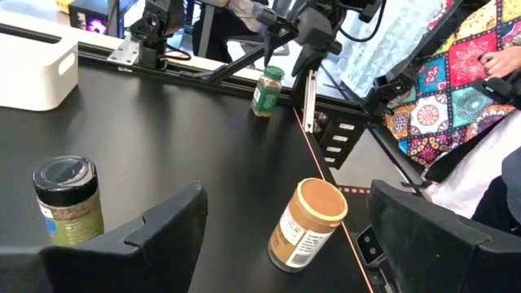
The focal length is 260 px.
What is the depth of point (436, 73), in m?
2.141
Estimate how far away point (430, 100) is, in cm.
216.1
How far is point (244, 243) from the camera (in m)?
0.341
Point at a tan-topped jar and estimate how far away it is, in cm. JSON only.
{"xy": [308, 224], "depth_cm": 27.3}
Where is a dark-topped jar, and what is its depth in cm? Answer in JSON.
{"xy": [69, 199], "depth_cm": 21.6}
